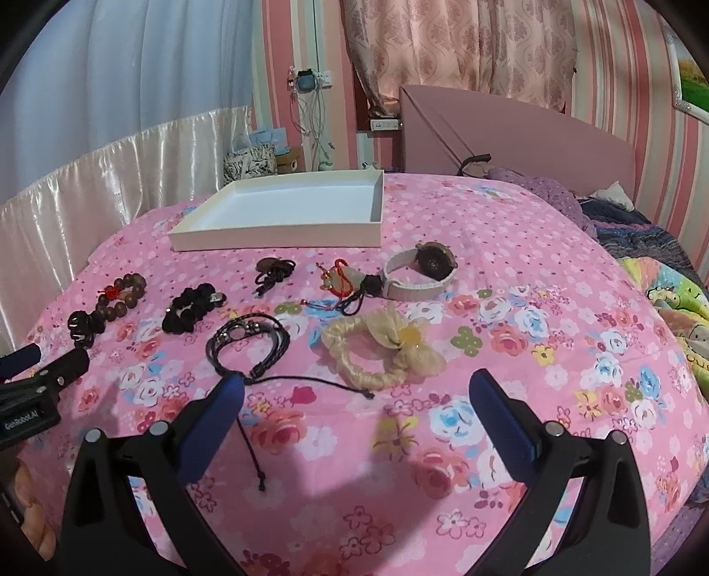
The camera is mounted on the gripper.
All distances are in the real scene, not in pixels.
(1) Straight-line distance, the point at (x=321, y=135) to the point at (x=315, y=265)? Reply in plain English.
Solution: The distance is about 1335 mm.
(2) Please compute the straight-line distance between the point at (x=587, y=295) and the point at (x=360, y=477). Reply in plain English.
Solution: Looks like 329 mm.
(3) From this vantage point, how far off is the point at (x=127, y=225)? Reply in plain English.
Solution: Roughly 494 mm.
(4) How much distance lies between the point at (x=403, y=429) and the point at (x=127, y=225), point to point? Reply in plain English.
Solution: It's about 732 mm.
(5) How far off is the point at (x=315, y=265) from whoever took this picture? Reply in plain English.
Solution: That's 331 mm.
